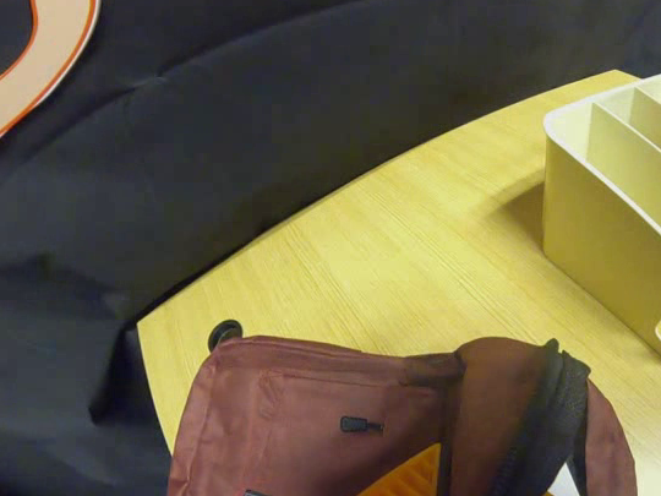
The surface at column 209, row 72 vs the surface at column 278, row 119, which is nearer the lens?
the surface at column 209, row 72
From the camera, how far is the cream bookshelf at column 632, row 205?
about 0.236 meters
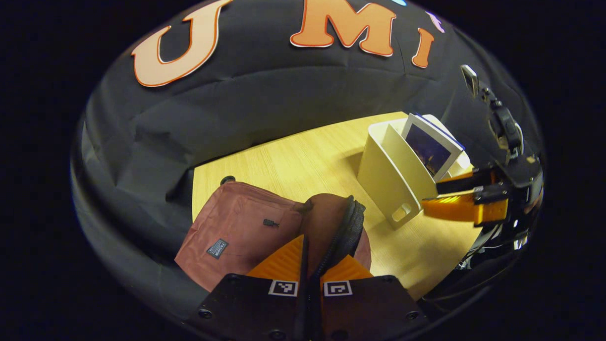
The maroon schoolbag at column 238, row 226 vs the wooden table at column 297, row 161, which is nearer the lens?
the maroon schoolbag
From the camera, how far is the surface at column 189, row 169?
about 0.479 meters
